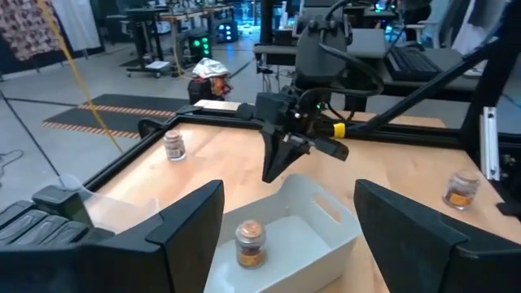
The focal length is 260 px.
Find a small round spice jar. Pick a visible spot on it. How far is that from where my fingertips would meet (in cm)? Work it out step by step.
Where the fingertips would meet: at (287, 195), depth ≈ 11.0 cm
Small round spice jar: at (250, 232), depth ≈ 33.0 cm
Forward = object depth - fingertip depth = 33.0 - 11.0 = 22.0 cm
Right of the fingertips ≈ -2.6 cm
Down from the fingertips ≈ 8.5 cm
Straight-line distance = √(forward² + right² + down²) = √(22.0² + (-2.6)² + 8.5²) = 23.7 cm
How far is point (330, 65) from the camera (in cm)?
30.3
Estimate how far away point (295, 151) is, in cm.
38.9
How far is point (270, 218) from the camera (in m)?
0.413
